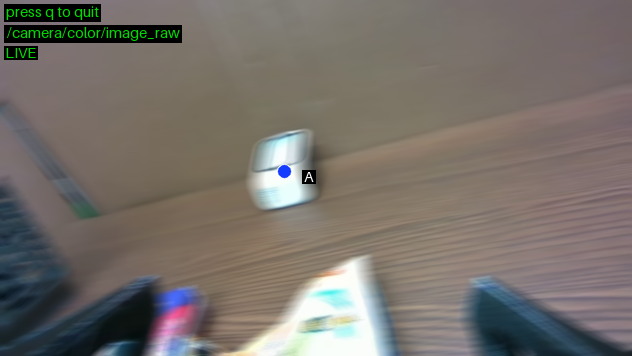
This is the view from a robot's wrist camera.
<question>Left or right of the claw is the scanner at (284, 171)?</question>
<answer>left</answer>
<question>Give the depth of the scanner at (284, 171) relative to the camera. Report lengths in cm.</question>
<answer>52.7 cm</answer>
